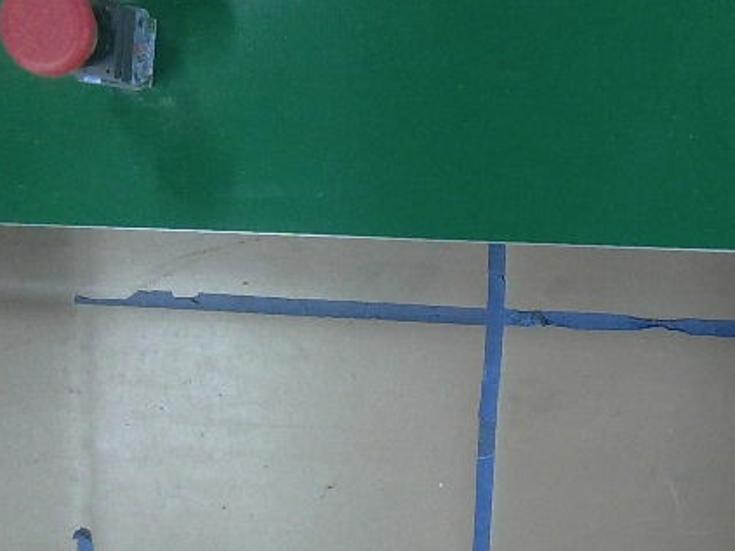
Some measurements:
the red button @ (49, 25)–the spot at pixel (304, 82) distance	4.3 in
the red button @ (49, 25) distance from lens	13.8 in
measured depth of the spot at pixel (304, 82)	15.4 in
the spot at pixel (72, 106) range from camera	16.1 in
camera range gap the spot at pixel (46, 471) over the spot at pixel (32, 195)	3.8 in
